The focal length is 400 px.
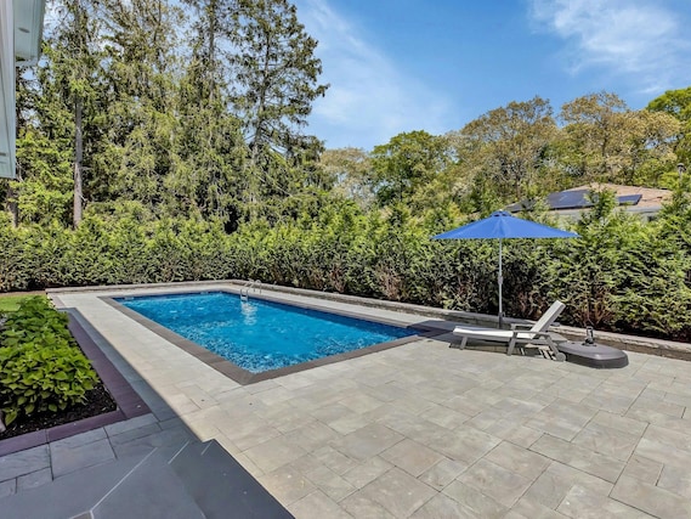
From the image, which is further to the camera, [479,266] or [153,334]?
[479,266]

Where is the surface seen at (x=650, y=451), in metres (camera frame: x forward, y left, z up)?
(3.15, -2.43, -1.53)

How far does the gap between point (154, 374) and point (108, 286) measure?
1096 cm

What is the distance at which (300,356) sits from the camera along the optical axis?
7.68 m

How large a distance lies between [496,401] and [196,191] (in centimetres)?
2066

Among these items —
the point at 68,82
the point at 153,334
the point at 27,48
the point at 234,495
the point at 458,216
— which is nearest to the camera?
the point at 234,495

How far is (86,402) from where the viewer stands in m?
3.97

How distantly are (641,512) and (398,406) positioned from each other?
2.04m

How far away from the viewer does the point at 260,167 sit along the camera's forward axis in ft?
78.6

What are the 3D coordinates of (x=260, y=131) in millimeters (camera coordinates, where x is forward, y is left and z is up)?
(25041, 5372, 8063)

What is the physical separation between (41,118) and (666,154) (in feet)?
114

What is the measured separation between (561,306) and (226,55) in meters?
25.2

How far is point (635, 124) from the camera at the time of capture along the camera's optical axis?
891 inches

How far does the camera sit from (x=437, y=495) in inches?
102

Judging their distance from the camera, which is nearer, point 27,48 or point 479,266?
point 27,48

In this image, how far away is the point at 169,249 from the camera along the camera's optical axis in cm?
1617

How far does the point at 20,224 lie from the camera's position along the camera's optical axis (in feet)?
66.7

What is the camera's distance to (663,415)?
3827mm

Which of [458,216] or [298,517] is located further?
[458,216]

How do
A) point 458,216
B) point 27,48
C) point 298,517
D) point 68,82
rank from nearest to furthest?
point 298,517 < point 27,48 < point 458,216 < point 68,82

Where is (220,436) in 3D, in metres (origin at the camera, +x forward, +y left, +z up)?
(3.38, 1.07, -1.52)

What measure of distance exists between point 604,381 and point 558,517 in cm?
306

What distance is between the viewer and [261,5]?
23.7 meters
